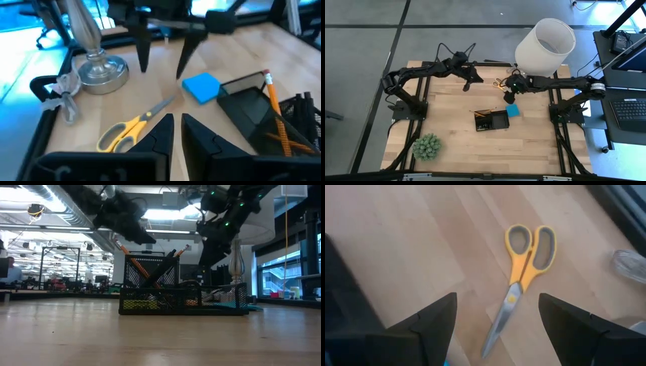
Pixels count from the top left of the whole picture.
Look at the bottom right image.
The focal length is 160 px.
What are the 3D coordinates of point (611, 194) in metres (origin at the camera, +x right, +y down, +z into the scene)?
(0.193, -0.125, 0.247)

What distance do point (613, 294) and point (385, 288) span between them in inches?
12.33

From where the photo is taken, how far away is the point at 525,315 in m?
0.22

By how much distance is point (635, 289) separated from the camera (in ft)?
0.75

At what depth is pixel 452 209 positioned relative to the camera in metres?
0.25

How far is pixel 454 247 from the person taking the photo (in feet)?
0.77

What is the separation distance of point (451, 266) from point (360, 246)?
0.14 meters

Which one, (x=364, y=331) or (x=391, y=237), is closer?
(x=364, y=331)

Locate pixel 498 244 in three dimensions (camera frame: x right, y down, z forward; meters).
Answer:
(0.020, -0.047, 0.239)

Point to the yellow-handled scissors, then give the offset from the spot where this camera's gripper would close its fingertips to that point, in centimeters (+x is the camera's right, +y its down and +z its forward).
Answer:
(522, 281), offset (3.9, -1.2, 10.9)

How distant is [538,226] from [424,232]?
0.17m

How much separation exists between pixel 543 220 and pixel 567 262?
0.07 m

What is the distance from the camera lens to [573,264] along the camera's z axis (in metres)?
0.24

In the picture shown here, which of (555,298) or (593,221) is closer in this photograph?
(555,298)

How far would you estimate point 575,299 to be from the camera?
8.80 inches

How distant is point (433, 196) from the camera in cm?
25.5

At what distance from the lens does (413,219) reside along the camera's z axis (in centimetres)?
24.4
